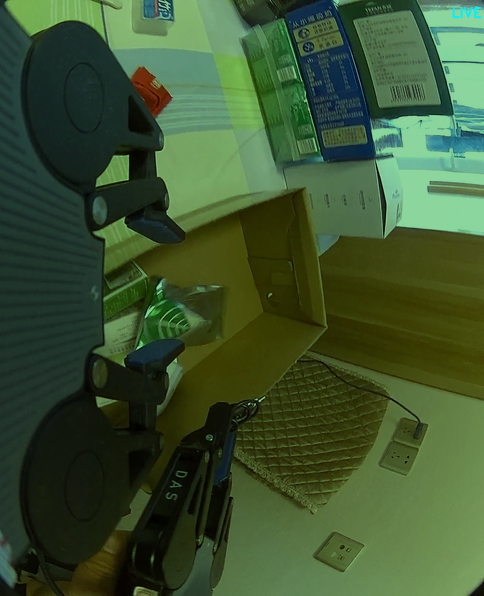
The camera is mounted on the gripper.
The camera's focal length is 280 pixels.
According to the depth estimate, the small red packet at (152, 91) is 0.25 metres from the camera.
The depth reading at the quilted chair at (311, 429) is 0.65 metres.
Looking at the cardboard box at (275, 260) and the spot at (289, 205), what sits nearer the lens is the spot at (289, 205).
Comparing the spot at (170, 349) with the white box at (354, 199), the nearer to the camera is the spot at (170, 349).
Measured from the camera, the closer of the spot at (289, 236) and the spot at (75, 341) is the spot at (75, 341).
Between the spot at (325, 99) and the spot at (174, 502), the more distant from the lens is the spot at (325, 99).
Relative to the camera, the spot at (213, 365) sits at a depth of 0.39 metres.
